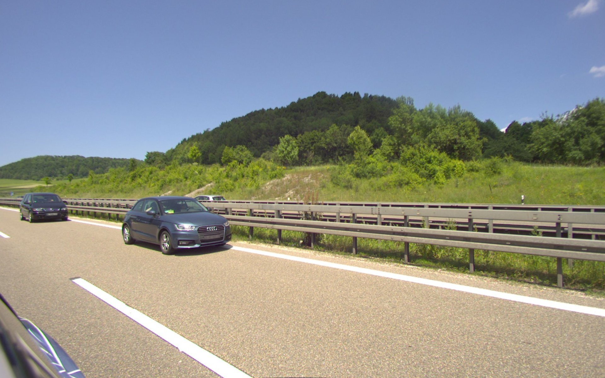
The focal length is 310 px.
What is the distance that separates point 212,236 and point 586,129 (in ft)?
177

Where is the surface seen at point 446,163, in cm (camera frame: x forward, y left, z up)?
(3251, -1540, 242)

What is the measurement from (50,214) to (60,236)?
8040mm

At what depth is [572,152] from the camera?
41.2 metres

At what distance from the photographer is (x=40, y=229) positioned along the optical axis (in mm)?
14234

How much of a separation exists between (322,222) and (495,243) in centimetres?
376

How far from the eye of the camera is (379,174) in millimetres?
37505

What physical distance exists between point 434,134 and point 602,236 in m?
47.3

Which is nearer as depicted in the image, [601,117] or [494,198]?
[494,198]

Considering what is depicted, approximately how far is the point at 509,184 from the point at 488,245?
25.3m

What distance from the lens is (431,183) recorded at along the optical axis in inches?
1225

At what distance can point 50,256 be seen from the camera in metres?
7.66

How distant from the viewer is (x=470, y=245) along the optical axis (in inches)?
226

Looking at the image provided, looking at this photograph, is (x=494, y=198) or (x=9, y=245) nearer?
(x=9, y=245)

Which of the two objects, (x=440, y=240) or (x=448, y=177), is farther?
(x=448, y=177)

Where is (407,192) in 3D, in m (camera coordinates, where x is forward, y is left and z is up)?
(31.06, -10.82, -0.47)

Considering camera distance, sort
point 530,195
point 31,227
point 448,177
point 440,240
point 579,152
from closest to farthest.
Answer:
point 440,240 → point 31,227 → point 530,195 → point 448,177 → point 579,152

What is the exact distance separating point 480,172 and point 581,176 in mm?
7490

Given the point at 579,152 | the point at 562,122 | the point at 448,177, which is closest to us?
the point at 448,177

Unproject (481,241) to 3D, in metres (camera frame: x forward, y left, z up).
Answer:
(5.70, -3.34, -0.95)

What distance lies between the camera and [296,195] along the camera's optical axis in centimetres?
4028

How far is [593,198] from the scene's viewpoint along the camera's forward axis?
20.8 metres

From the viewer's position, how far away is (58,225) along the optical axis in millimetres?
15931
